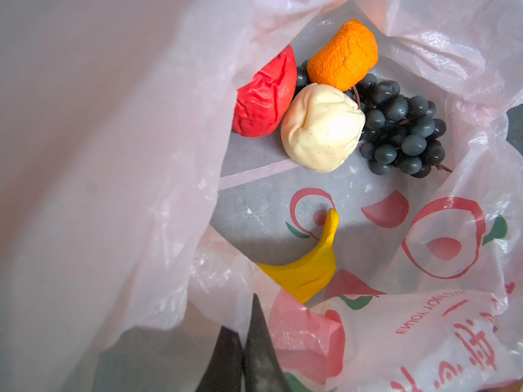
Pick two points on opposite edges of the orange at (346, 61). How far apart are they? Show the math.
Physical size ~ 3.9 cm
Edge pixels: (327, 43), (363, 77)
Size in pixels = sqrt((363 - 327)**2 + (77 - 43)**2) = 50 px
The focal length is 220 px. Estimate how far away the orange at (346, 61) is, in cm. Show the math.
Depth = focal length * physical size / size in pixels = 220 * 3.9 / 50 = 17.2 cm
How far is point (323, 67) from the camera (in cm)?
18.1
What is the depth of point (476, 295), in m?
0.127
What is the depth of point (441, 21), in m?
0.166
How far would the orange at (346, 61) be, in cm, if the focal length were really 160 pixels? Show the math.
Depth = focal length * physical size / size in pixels = 160 * 3.9 / 50 = 12.5 cm
